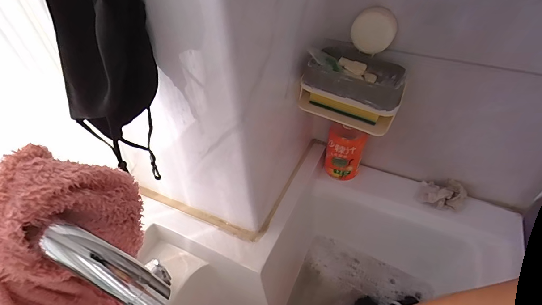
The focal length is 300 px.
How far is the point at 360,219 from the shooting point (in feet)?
1.80

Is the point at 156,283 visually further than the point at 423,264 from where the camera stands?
No

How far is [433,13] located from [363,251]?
42.0cm

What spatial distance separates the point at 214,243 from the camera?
446 millimetres

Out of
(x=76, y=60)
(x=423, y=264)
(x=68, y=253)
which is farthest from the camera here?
(x=423, y=264)

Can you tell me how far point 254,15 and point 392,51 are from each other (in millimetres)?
192

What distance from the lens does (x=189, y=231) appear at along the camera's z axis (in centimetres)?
46.1

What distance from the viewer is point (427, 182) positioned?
0.51 m

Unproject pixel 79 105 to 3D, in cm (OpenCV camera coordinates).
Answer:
(-17.4, -4.3, 27.3)

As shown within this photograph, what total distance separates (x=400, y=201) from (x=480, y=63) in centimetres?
23.8

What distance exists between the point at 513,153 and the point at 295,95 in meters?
0.32

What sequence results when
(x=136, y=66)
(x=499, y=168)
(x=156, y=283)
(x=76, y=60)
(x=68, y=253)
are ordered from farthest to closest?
(x=499, y=168), (x=136, y=66), (x=76, y=60), (x=156, y=283), (x=68, y=253)

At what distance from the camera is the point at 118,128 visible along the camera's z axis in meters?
0.32

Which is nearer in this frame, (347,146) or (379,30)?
(379,30)

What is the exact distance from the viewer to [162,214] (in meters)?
0.48

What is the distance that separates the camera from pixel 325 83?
14.82 inches

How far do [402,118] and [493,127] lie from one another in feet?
0.39

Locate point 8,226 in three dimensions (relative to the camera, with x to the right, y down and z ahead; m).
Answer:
(-0.130, 0.037, 0.149)

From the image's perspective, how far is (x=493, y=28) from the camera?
33.7 cm

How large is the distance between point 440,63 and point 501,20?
0.243 ft

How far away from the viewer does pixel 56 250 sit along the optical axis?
164 millimetres

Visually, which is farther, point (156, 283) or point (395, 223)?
point (395, 223)

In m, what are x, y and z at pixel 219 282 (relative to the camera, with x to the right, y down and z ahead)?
(-0.083, 0.210, 0.487)
